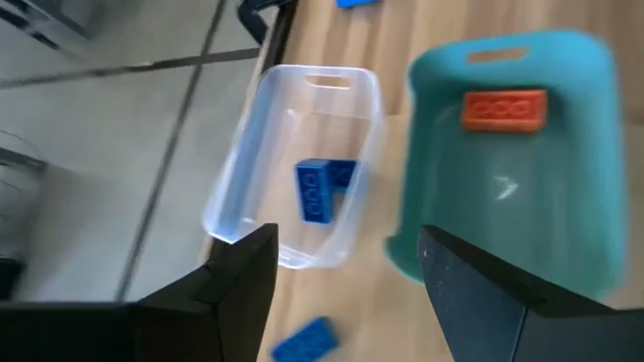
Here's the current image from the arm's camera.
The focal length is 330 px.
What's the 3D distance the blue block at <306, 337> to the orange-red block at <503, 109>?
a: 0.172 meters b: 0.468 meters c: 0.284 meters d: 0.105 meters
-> c
